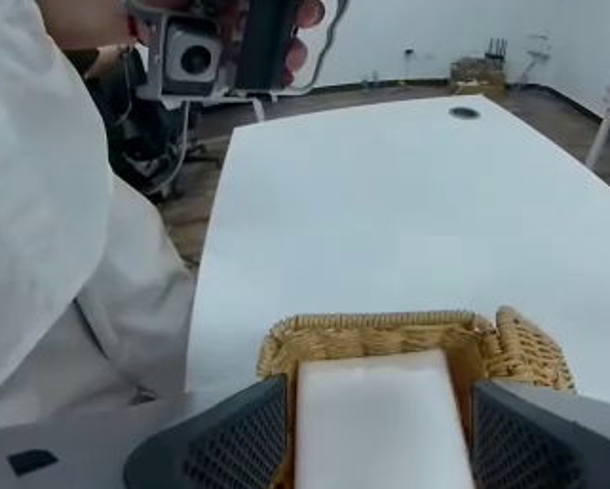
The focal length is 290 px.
**Say the depth of the tissues at (379, 436).**
~0.14 m

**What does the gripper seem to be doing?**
moving a white pack at a basket

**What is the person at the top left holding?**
a grey device with a camera lens

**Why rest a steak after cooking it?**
so it keeps its juices

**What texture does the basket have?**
woven, like wicker

